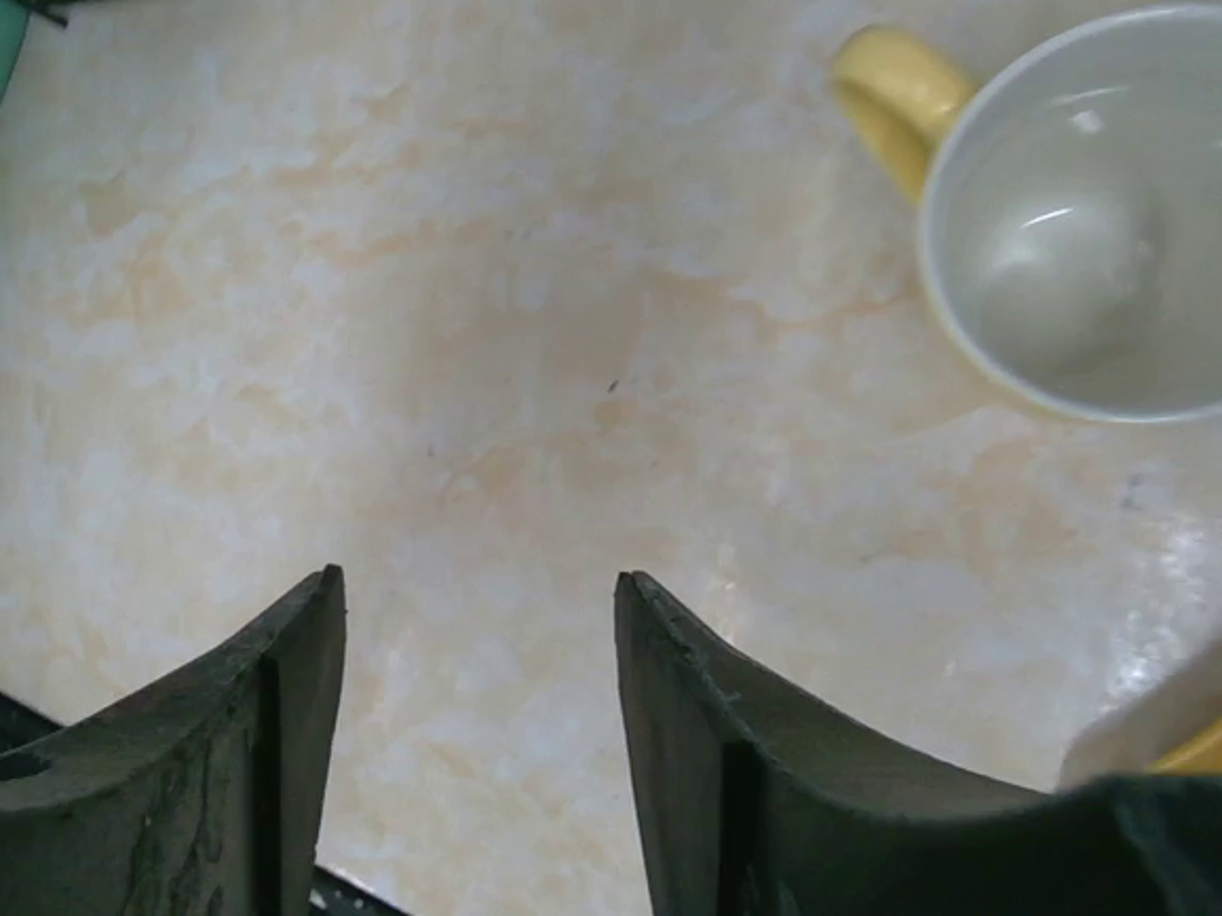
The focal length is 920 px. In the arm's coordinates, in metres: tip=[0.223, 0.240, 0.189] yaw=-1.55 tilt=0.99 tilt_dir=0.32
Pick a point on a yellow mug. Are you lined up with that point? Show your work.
Yellow mug: at (1125, 334)
Going straight down, the gripper lands at: (701, 550)
Offset right in the picture ≈ 0.124 m
Offset up in the picture ≈ 0.065 m
Picture right, in the arm's axes = (cos(yaw), sin(yaw)) = (cos(-1.55), sin(-1.55)) = (0.021, -1.000)
Picture up, in the arm's axes = (-sin(yaw), cos(yaw)) = (1.000, 0.021)
Move = offset right × picture right + offset up × picture up = 0.124 × (0.021, -1.000) + 0.065 × (1.000, 0.021) = (0.068, -0.123) m
New position = tip + move = (0.223, 0.240) + (0.068, -0.123) = (0.291, 0.117) m
Distance to move = √(0.068² + (-0.123)²) = 0.141 m
Lined up (within 0.02 m)? 0.141 ≥ 0.02, so no
